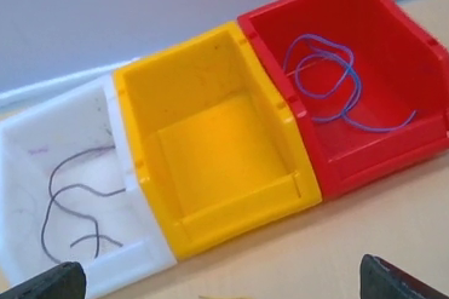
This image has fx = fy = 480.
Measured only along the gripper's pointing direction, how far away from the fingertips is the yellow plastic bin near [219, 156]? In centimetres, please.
24.0cm
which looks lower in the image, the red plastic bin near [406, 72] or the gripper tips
the gripper tips
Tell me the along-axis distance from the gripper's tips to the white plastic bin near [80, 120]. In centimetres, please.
27.1cm
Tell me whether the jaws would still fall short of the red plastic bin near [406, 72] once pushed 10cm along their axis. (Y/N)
Y
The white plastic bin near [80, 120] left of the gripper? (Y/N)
Y
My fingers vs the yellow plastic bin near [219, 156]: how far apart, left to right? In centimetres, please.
left by 1.0cm
